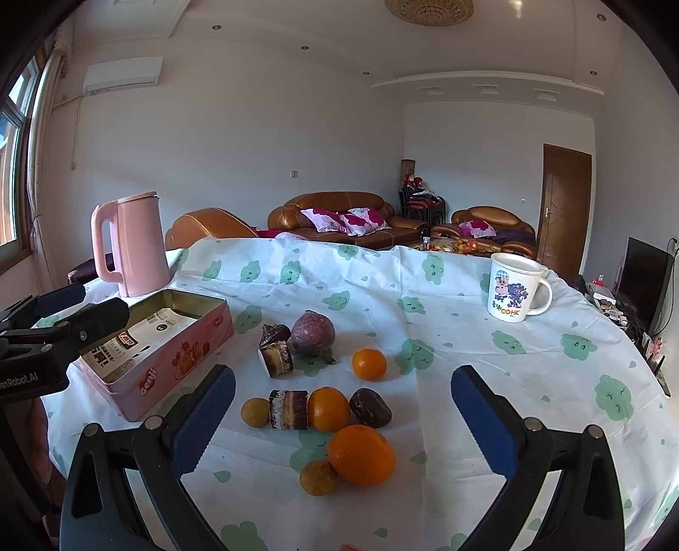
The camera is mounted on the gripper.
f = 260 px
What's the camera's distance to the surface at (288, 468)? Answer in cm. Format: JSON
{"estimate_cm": 16}
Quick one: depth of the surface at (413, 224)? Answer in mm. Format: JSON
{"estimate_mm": 3598}
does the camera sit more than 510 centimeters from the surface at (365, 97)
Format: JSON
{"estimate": false}
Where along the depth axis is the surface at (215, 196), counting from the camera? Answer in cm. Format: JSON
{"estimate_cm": 229}
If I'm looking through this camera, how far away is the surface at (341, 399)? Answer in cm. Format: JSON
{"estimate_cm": 20}
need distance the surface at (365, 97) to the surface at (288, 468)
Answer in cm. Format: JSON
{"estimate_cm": 454}
